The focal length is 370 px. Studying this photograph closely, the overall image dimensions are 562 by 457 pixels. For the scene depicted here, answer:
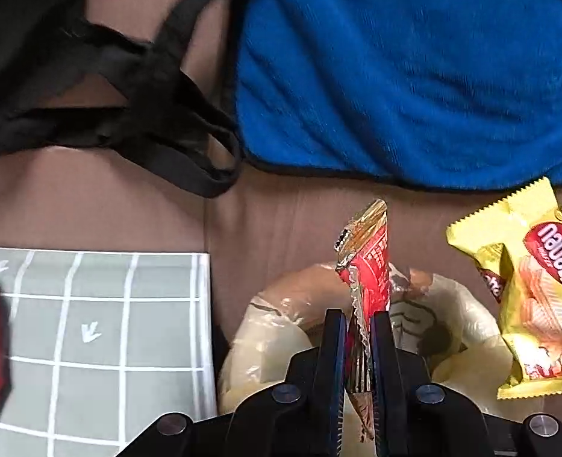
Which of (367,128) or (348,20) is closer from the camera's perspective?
(348,20)

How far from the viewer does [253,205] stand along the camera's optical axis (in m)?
0.26

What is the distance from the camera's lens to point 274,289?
270 millimetres

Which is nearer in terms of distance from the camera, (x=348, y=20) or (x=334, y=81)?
(x=348, y=20)

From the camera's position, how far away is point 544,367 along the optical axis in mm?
131

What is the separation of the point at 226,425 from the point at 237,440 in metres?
0.01

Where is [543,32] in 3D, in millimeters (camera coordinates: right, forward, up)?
(164, 170, 131)

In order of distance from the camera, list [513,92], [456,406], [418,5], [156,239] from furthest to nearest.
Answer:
[156,239], [513,92], [418,5], [456,406]

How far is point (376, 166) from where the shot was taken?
0.767ft

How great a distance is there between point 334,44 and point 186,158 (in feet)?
0.33

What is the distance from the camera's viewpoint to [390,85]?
0.636 feet

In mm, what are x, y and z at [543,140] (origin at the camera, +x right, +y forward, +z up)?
(202, 231, 71)

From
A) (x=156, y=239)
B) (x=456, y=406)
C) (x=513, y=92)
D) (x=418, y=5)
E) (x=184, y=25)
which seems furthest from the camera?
(x=156, y=239)

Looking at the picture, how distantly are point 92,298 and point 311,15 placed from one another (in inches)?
8.85

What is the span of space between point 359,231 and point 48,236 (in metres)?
0.25

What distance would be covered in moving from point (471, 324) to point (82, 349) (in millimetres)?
288

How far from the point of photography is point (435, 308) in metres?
0.28

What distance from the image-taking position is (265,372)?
20.9 cm

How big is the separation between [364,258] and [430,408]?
6.4 centimetres

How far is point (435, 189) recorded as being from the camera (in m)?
0.25

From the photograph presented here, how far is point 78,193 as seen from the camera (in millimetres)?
232

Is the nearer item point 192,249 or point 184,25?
point 184,25

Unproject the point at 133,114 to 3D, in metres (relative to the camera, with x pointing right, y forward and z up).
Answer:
(-0.078, 0.174, 0.057)
